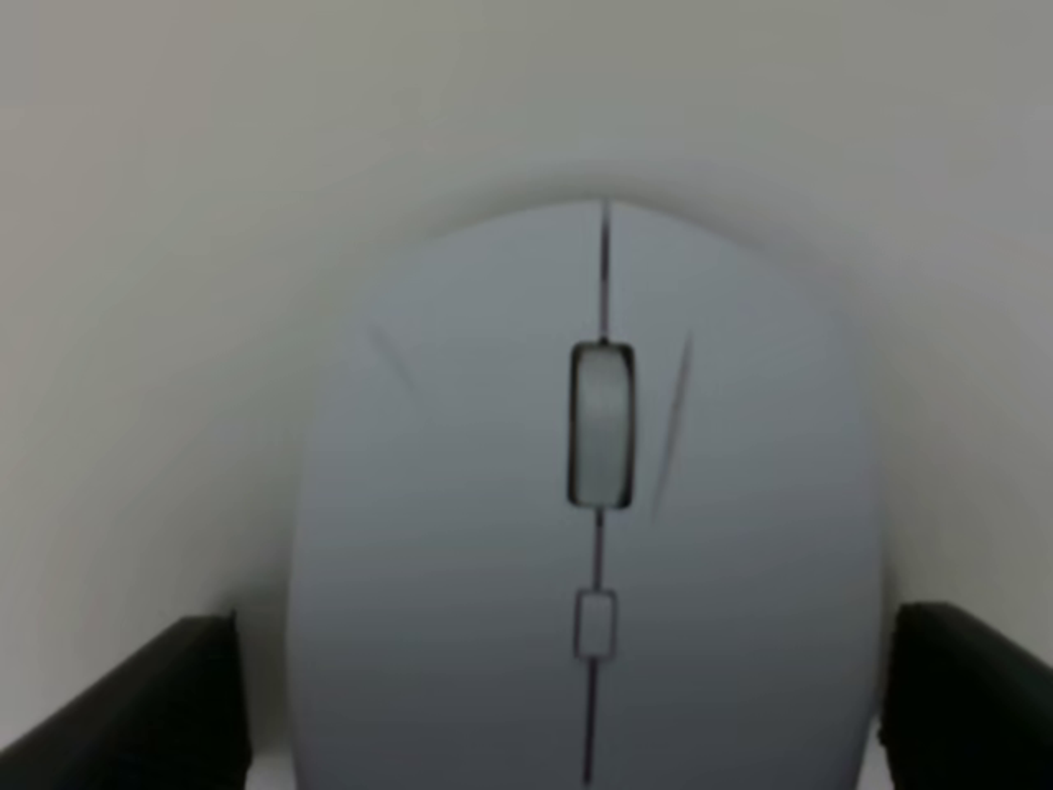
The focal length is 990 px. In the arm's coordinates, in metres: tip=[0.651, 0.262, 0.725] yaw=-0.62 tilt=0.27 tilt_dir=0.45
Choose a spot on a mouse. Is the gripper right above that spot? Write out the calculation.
Mouse: at (593, 496)
Going straight down, the gripper lands at: (563, 644)
Error right in the image ≈ -0.002 m
Error up in the image ≈ 0.025 m
Image right, in the arm's axes = (cos(yaw), sin(yaw)) = (cos(-0.62), sin(-0.62)) = (0.814, -0.581)
Image up, in the arm's axes = (-sin(yaw), cos(yaw)) = (0.581, 0.814)
Move = error right × image right + error up × image up = -0.002 × (0.814, -0.581) + 0.025 × (0.581, 0.814) = (0.013, 0.022) m
Goal = tip + move = (0.651, 0.262) + (0.013, 0.022) = (0.664, 0.284) m
Length of the move = √(0.013² + 0.022²) = 0.026 m
Lined up (within 0.02 m)? 0.026 ≥ 0.02, so no
